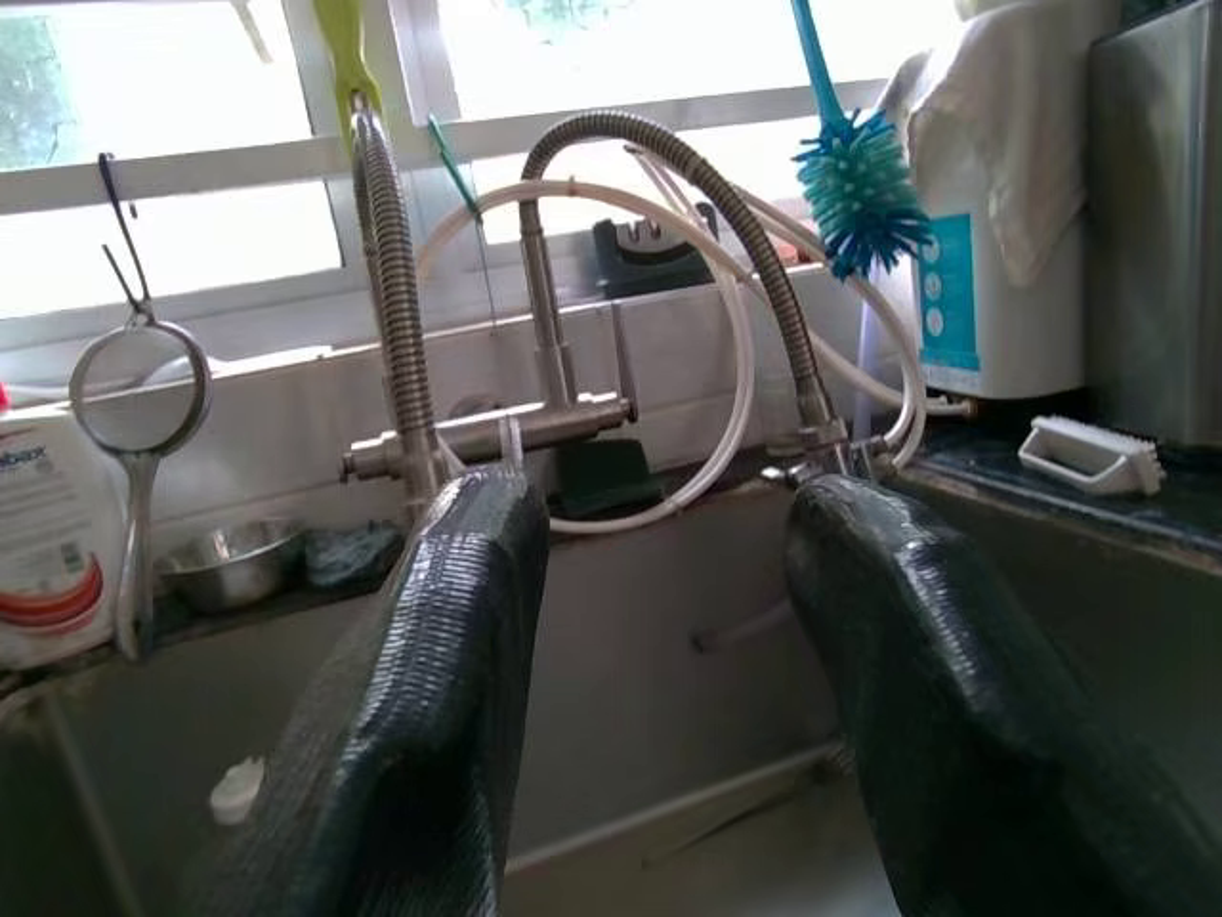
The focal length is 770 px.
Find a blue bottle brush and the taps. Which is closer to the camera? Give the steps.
Blue bottle brush: pixel (854, 180), depth ≈ 41.4 cm
Taps: pixel (485, 426), depth ≈ 47.1 cm
Compare the depths: 41.4 < 47.1
Closer: blue bottle brush
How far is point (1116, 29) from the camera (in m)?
0.424
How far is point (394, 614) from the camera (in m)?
0.064
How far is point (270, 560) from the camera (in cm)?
45.4
